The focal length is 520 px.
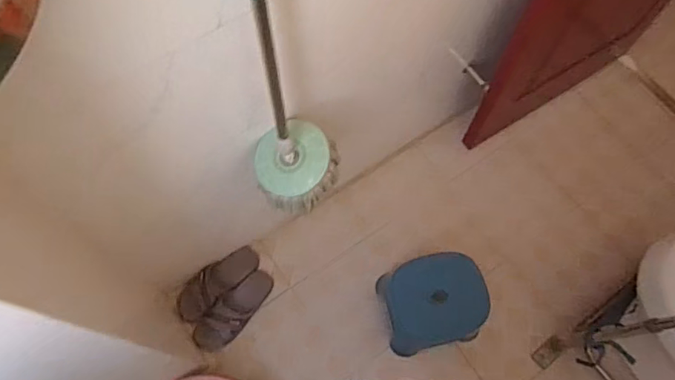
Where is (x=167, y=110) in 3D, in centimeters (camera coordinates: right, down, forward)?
(-27.4, -12.8, 82.8)

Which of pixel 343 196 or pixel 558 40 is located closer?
pixel 558 40

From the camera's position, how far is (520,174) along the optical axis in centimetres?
163.9

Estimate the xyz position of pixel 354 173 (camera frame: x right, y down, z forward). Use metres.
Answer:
(0.058, -0.055, 1.700)

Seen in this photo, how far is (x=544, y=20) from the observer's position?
4.125ft

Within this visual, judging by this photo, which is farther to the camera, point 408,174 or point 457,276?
point 408,174

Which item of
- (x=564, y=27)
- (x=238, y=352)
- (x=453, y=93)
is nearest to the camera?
(x=564, y=27)

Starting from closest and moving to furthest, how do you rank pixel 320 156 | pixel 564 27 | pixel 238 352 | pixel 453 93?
pixel 320 156 → pixel 564 27 → pixel 238 352 → pixel 453 93

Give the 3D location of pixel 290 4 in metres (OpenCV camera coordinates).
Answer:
(-0.074, -0.290, 0.805)

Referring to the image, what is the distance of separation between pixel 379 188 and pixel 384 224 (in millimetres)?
147

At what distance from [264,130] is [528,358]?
102.2 centimetres

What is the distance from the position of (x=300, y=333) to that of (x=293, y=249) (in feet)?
0.810

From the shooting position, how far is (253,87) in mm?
938

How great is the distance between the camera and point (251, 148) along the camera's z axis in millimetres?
1043

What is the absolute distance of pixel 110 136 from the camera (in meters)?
0.833

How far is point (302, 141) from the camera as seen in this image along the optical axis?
1.033 meters

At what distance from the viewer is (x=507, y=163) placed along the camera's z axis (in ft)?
5.406

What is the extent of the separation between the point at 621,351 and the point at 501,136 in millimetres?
695

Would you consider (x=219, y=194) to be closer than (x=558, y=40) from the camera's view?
Yes

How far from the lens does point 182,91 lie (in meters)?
0.830

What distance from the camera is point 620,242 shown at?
1514mm

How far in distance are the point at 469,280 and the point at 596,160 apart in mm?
595

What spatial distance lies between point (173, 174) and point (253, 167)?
6.85 inches
